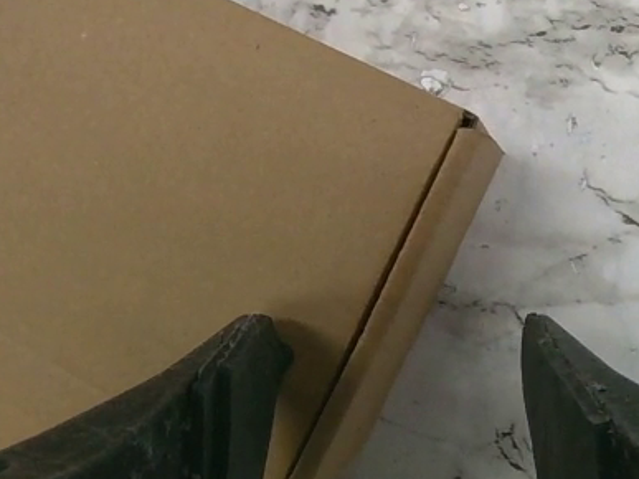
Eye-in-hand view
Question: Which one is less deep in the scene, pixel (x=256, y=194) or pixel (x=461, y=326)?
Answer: pixel (x=256, y=194)

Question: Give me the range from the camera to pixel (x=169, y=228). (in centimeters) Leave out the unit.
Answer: 16.3

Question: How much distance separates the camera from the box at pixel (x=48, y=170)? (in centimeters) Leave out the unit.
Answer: 17.2

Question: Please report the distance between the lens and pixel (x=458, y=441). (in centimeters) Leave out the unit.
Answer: 19.3

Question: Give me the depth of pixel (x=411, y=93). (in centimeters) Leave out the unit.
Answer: 14.4

